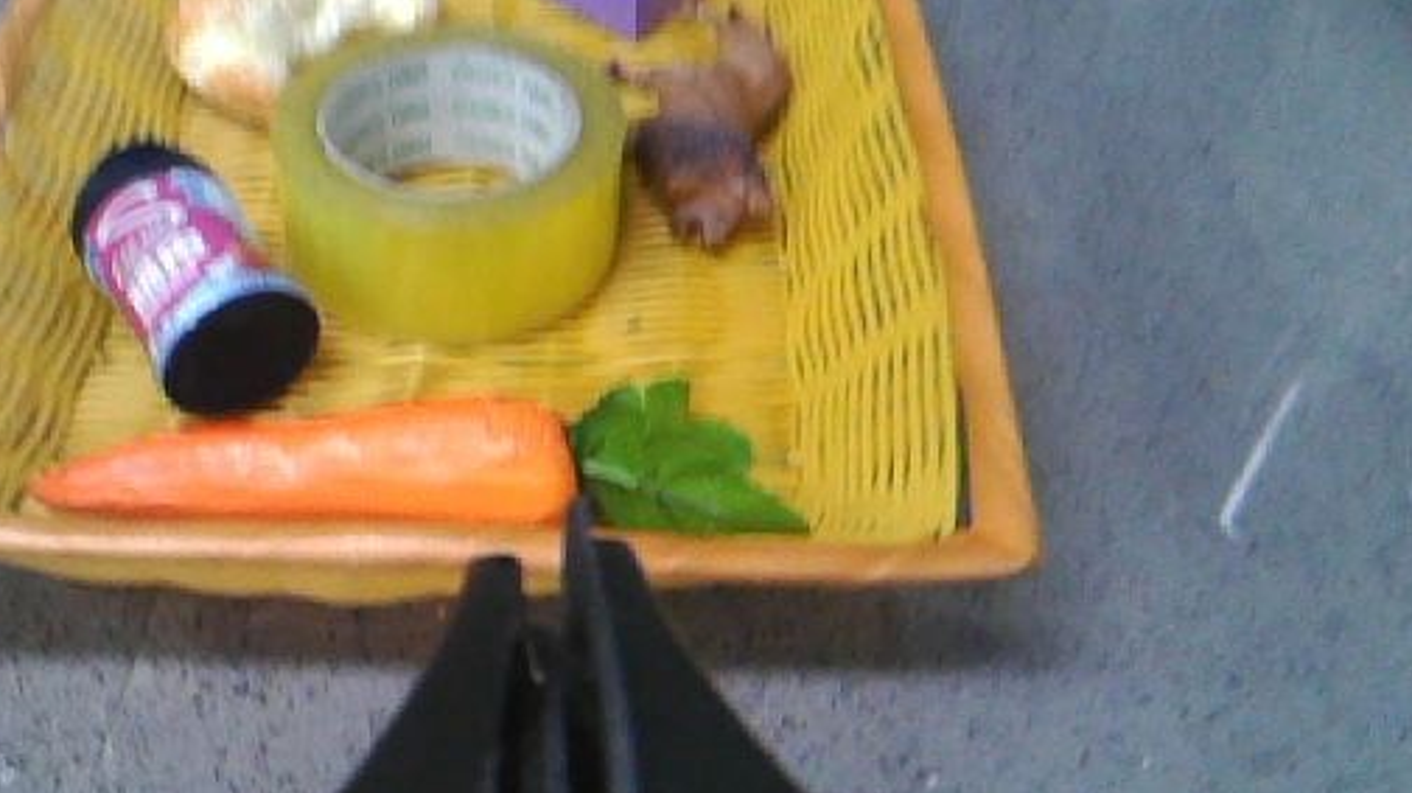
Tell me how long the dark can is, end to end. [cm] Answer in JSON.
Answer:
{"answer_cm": 8.7}
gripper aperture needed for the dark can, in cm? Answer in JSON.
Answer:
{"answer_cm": 4.3}
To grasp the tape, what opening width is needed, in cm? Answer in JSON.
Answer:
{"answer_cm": 10.0}
